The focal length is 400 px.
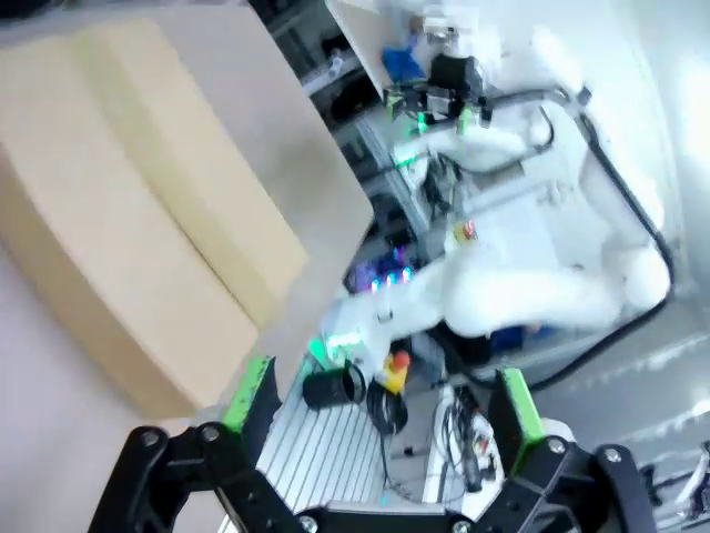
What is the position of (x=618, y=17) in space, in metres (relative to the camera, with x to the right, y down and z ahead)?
(2.062, -1.999, 2.195)

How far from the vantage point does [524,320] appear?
68.1cm

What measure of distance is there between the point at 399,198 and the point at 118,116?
155.0cm

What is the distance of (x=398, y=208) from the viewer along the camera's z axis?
2.139 metres

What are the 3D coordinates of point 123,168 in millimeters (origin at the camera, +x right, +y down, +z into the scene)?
(-199, -90, 299)

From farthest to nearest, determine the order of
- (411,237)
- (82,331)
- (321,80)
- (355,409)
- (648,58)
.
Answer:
(648,58), (411,237), (321,80), (355,409), (82,331)

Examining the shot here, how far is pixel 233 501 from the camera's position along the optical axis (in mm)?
75

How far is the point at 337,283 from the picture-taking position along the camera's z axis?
2.417ft

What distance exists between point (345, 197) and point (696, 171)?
131.65 inches

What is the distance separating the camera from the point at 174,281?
0.317 meters

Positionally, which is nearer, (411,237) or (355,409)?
(355,409)

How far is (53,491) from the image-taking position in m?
0.235

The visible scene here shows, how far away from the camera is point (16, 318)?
0.261 metres

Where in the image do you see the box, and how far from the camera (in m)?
[144, 211], 0.308 m

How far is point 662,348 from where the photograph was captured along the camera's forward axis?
2492 mm

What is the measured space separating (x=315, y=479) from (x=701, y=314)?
342.1 cm

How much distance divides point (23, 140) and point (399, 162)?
5.446ft
